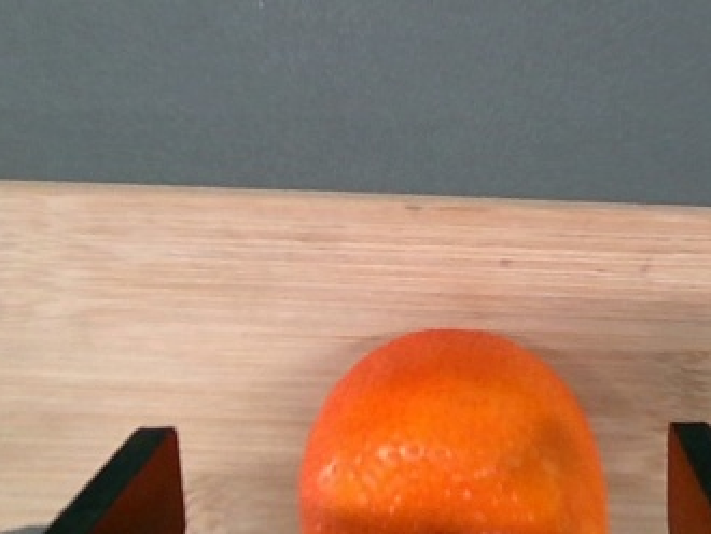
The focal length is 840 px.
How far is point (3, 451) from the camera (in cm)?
21.7
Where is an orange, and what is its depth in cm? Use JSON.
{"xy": [453, 472], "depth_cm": 15.7}
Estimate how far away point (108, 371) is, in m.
0.216
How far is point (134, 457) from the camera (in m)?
0.135
